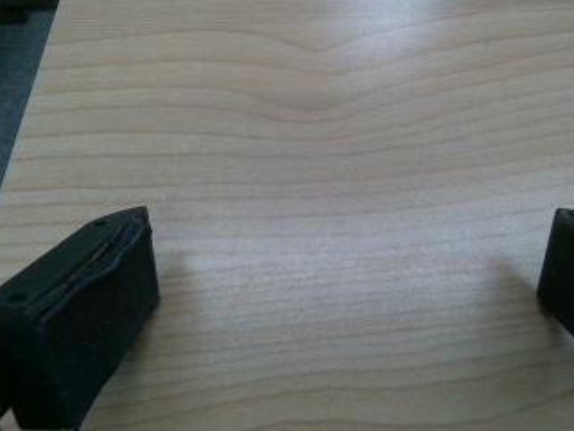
* **far object the spot at pixel [6, 92] vs the spot at pixel [528, 381]:** spot at pixel [6, 92]
* **farthest of the spot at pixel [542, 313] and the spot at pixel [443, 24]:** spot at pixel [443, 24]
* **camera depth of the spot at pixel [244, 74] (mm):** 163
* **depth of the spot at pixel [474, 318] (mm):** 117
* **the spot at pixel [413, 137] distance from viewpoint (mm):** 145
* **spatial distance the spot at pixel [413, 137] to the spot at pixel [474, 318] (mm):** 68
